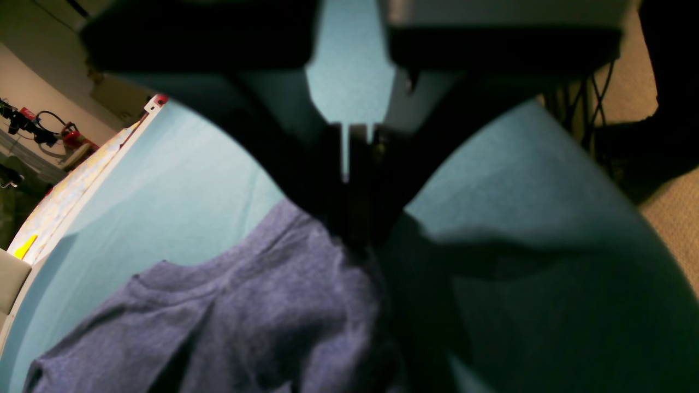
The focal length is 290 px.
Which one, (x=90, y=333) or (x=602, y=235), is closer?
(x=602, y=235)

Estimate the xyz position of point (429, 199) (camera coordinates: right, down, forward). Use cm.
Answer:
(3.6, 0.1, 12.8)

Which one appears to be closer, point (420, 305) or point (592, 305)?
point (592, 305)

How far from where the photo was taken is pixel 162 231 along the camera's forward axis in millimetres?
275

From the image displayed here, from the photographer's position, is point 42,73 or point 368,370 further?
point 42,73

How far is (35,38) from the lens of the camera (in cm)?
278.6

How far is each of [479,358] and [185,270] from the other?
0.614 feet

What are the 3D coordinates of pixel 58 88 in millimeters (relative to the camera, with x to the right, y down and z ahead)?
(-3023, -1126, 2993)

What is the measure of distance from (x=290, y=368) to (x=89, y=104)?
433.0cm

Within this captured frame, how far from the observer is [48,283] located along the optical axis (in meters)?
0.395

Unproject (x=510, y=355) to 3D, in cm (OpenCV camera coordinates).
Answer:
(4.5, 4.4, 8.1)

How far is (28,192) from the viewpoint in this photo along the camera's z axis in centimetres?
136.4

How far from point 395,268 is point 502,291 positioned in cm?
3.8

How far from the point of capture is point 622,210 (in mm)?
89

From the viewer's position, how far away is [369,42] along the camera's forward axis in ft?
0.889

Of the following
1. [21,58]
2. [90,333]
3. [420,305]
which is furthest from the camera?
[21,58]

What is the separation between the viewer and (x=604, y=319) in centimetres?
7.6

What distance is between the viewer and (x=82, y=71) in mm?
3140

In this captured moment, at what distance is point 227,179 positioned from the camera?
26.6 cm

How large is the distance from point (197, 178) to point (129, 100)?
12.952 ft

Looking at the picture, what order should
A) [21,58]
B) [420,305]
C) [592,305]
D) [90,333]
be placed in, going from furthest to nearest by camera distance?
[21,58]
[90,333]
[420,305]
[592,305]

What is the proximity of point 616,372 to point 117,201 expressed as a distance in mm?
559
